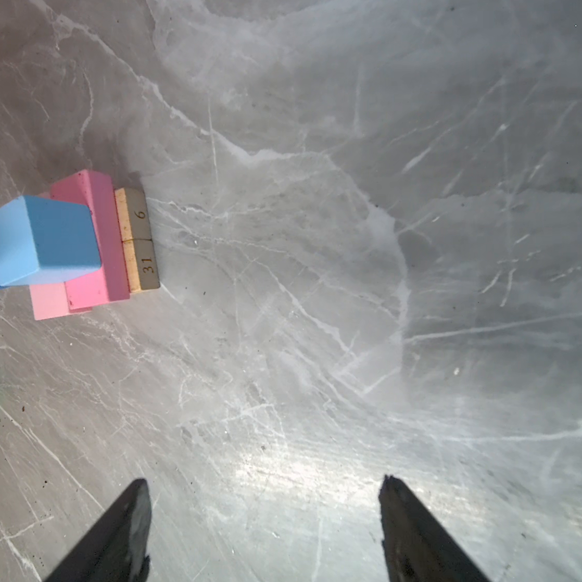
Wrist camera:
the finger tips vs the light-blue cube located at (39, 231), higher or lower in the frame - lower
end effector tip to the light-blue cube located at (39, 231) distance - 0.13 m
